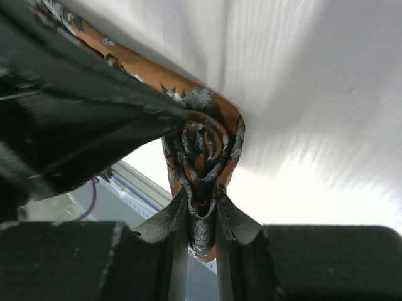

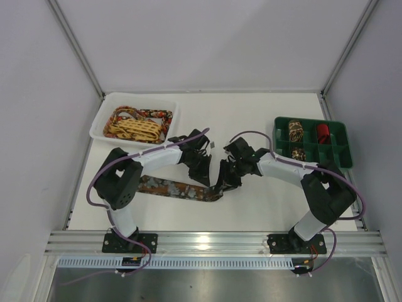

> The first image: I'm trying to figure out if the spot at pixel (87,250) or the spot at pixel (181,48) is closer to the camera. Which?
spot at pixel (87,250)
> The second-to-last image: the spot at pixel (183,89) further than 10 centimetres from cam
Yep.
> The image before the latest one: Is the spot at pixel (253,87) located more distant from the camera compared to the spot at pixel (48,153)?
Yep.
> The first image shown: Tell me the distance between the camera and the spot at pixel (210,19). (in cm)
14.7
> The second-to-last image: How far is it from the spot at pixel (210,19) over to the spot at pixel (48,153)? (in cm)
11.7
